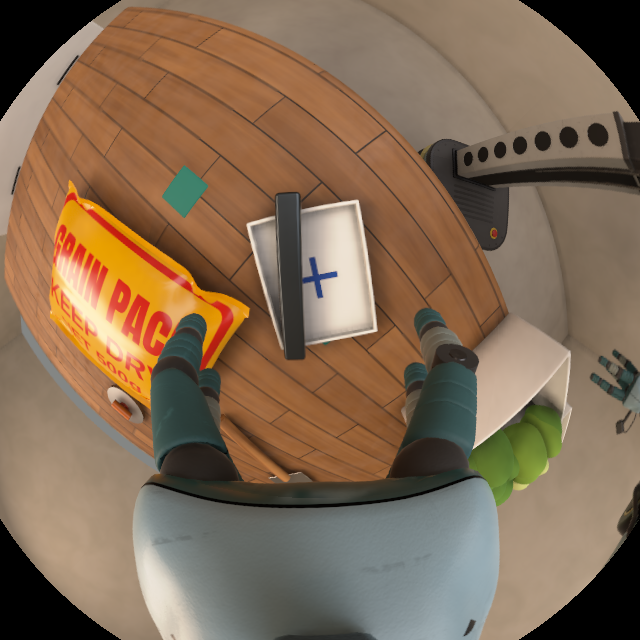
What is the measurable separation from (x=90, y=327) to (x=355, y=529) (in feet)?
1.42

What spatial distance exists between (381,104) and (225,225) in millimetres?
1054

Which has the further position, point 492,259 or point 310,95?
point 492,259

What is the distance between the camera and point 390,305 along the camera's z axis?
1.048 feet

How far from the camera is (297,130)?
0.714 feet

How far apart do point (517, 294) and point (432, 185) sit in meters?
1.43

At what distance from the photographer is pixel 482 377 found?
30.5cm

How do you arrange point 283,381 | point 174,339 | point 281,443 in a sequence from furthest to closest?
point 281,443, point 283,381, point 174,339

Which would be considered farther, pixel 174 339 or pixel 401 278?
pixel 401 278

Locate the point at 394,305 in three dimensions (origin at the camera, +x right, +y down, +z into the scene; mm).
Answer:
(109, -21, 320)

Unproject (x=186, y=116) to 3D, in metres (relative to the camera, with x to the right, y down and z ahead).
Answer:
(-0.190, -0.290, 0.189)

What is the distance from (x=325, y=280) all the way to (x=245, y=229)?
0.13 meters

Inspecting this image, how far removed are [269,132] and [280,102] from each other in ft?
0.17

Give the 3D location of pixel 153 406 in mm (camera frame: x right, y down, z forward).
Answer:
(-48, 25, 50)

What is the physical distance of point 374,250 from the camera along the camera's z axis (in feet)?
0.94

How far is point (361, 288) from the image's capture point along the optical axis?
300mm

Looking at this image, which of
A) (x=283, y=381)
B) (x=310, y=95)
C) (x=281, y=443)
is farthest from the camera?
(x=281, y=443)

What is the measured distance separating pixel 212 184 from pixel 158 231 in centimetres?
10.8

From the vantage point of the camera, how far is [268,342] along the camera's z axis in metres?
0.34

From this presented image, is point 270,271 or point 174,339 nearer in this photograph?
point 174,339

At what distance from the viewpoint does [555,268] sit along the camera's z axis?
1.02 m

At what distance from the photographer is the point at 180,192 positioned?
0.780 feet

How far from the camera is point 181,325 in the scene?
0.10 meters
